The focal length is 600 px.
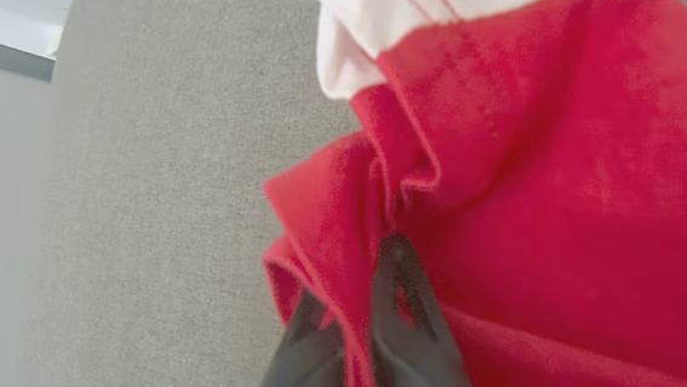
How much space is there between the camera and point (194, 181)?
1.011 ft

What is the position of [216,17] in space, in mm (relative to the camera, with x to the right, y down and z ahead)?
(-67, -93, 331)

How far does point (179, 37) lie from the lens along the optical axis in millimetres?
364

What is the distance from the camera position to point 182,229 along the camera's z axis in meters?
0.306

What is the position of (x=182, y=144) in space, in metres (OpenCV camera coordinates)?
(-0.084, -0.025, 0.325)

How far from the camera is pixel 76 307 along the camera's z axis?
0.413 m

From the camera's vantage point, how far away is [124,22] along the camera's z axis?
0.453m

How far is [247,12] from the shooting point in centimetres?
30.5

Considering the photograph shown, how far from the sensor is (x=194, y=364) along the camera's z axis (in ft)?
0.910

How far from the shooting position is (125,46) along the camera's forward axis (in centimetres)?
43.6

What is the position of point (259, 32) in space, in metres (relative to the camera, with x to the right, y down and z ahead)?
(-0.038, -0.075, 0.289)

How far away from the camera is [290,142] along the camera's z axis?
0.250 meters
